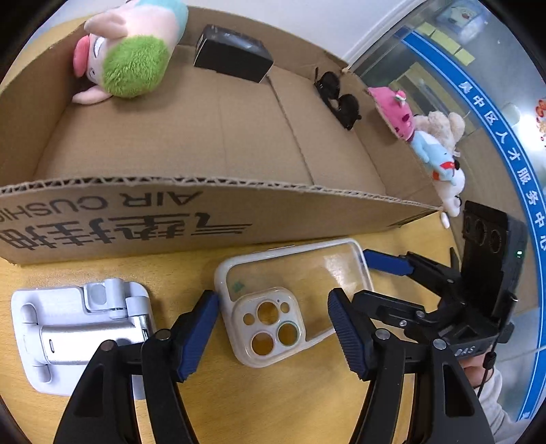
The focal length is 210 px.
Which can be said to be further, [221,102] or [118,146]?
[221,102]

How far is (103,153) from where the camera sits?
0.356 feet

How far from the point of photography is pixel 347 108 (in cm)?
28.9

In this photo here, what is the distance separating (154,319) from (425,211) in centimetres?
24.3

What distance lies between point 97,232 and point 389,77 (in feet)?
3.74

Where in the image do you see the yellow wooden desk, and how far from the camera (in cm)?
[273,403], 11.6 cm

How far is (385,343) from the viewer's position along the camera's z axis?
6.5 cm

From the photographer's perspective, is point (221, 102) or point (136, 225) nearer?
point (136, 225)

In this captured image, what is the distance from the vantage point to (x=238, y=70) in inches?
8.37

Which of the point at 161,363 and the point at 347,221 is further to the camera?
the point at 347,221

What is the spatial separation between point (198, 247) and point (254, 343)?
0.07 m

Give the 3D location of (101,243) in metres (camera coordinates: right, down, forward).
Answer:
(-0.079, 0.003, 0.073)

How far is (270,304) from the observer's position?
5.20 inches

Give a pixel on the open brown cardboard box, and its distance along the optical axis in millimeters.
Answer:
[205,212], 72 millimeters

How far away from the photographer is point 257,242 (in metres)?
0.14

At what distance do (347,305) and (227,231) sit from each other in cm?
7.0

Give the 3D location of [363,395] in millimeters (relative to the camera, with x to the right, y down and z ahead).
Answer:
(91, 159, 151)

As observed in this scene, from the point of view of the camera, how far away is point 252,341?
0.12 meters

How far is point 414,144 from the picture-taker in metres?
0.43
